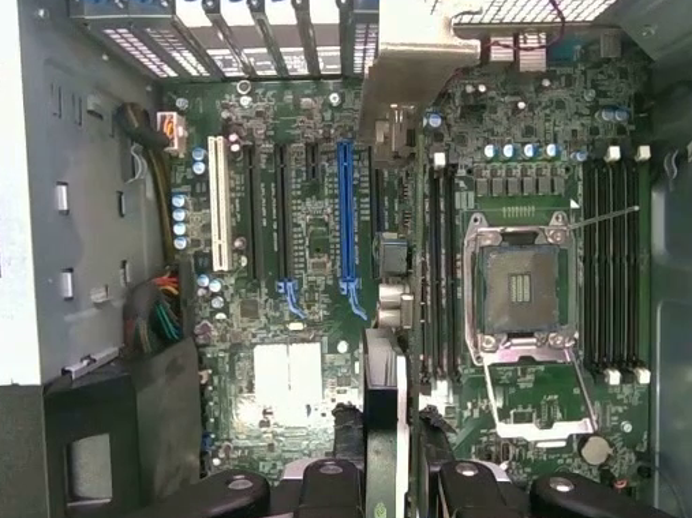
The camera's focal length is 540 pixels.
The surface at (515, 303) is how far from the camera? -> roughly 35.8 cm
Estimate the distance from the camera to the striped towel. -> no striped towel in this image
